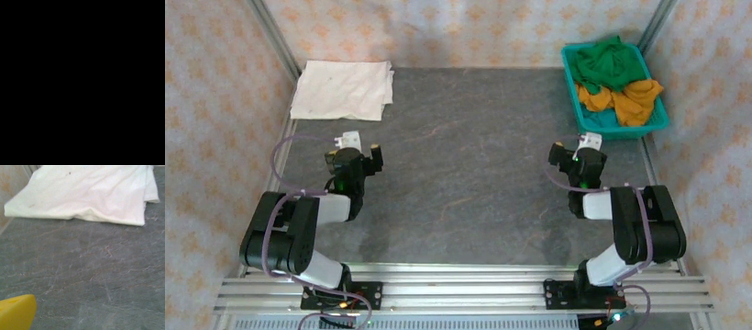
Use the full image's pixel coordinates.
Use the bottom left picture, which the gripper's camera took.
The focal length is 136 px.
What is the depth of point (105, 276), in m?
0.190
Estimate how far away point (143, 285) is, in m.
0.175
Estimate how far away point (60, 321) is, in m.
0.161
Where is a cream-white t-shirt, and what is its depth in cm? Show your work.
Pixel: (91, 192)
Opposite edges: (15, 195), (158, 195)
Size in the image = 158 - 15 = 143 px
Physical size ≈ 32.2 cm
Distance = focal length × physical size / size in the image = 136 × 32.2 / 143 = 30.6 cm
